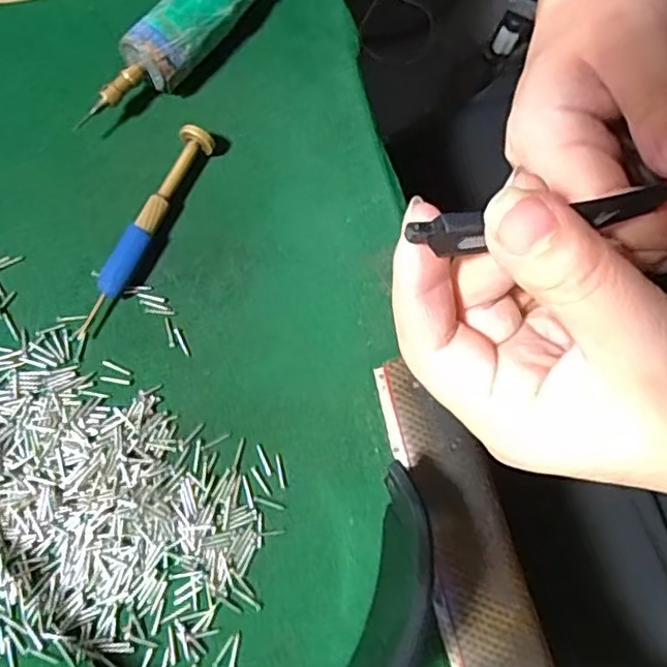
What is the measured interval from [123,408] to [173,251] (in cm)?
6.6

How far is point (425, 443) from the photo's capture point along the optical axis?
24.6 centimetres

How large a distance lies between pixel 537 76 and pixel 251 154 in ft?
0.398

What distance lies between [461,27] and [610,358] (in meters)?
1.244

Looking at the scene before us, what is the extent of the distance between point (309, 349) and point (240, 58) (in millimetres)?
139

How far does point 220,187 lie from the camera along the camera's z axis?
0.876ft

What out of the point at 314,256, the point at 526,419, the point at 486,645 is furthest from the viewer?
the point at 314,256

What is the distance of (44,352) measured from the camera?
241mm

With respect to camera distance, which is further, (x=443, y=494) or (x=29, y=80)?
(x=29, y=80)

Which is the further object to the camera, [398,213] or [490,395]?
[398,213]

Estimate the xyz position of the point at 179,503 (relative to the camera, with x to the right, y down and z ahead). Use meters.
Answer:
(-0.056, 0.061, 0.233)

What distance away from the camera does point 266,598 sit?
0.757ft

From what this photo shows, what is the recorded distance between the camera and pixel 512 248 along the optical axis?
14.8 cm

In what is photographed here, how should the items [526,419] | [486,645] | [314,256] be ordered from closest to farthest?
[526,419] < [486,645] < [314,256]

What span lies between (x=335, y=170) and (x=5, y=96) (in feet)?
0.496

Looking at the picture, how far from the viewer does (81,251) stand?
25.4cm

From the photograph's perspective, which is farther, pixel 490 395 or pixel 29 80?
pixel 29 80

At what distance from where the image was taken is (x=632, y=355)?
0.493ft

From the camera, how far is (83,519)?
0.227m

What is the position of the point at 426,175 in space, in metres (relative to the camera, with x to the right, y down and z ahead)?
(0.068, -0.117, 0.470)

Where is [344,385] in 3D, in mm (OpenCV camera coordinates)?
(4, 20, 254)

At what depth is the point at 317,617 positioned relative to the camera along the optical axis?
0.232m

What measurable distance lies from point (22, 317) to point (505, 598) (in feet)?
0.680
